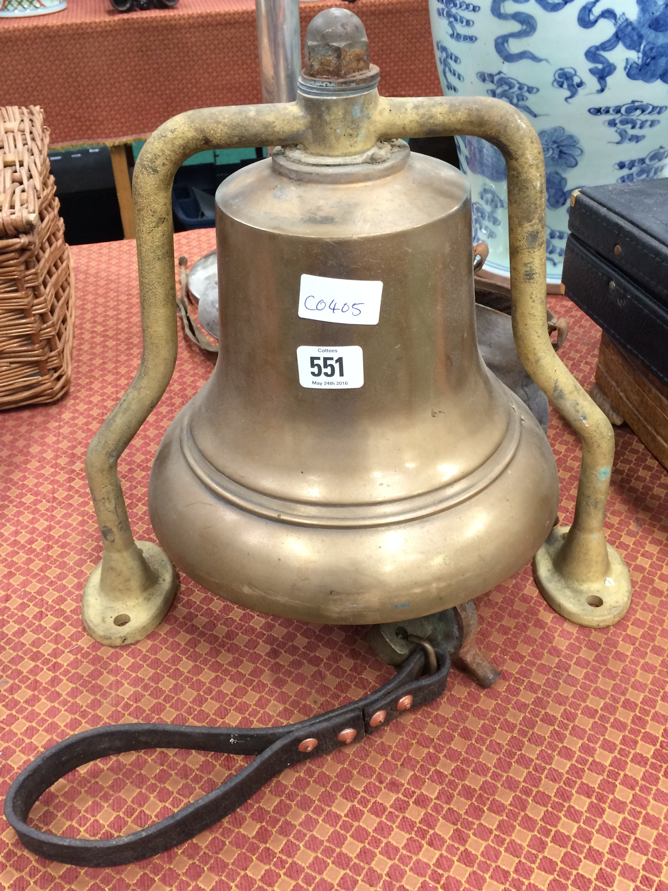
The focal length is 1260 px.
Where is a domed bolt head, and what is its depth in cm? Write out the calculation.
Location: (336, 45)
Opposite edges: (330, 77), (340, 8)
Size in pixels = sqrt((340 - 330)^2 + (77 - 8)^2) = 70 px
Physical size: about 3.4 cm
Depth = focal length * physical size / size in pixels = 1260 * 3.4 / 70 = 61.2 cm
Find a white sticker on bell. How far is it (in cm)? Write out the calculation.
Location: (339, 300)
Opposite edges: (299, 296), (379, 304)
Size in pixels = sqrt((379 - 299)^2 + (304 - 296)^2) = 80 px
Physical size: about 4.0 cm
Depth = focal length * physical size / size in pixels = 1260 * 4.0 / 80 = 63.0 cm
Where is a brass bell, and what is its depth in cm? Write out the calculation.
Location: (350, 374)
Opposite edges: (332, 9), (359, 619)
Size in pixels = sqrt((359 - 332)^2 + (619 - 9)^2) = 611 px
Physical size: about 31.8 cm
Depth = focal length * physical size / size in pixels = 1260 * 31.8 / 611 = 65.6 cm
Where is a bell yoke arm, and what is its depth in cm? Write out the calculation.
Location: (164, 282)
Opposite edges: (107, 552), (217, 110)
Size in pixels = sqrt((217 - 107)^2 + (552 - 110)^2) = 455 px
Physical size: about 24.5 cm
Depth = focal length * physical size / size in pixels = 1260 * 24.5 / 455 = 67.8 cm
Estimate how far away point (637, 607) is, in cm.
80.6
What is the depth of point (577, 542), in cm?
79.1
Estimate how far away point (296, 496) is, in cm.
66.2
